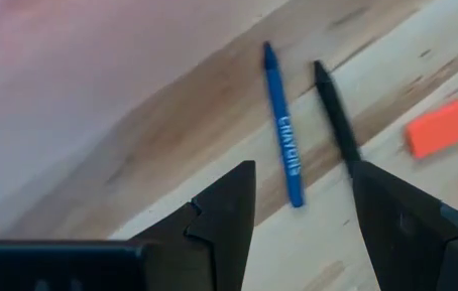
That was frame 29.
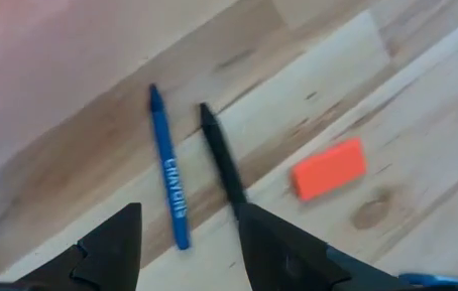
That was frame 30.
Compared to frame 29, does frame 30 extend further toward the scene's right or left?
right
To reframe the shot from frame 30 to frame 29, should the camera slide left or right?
left
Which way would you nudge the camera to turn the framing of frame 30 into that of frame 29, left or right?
left
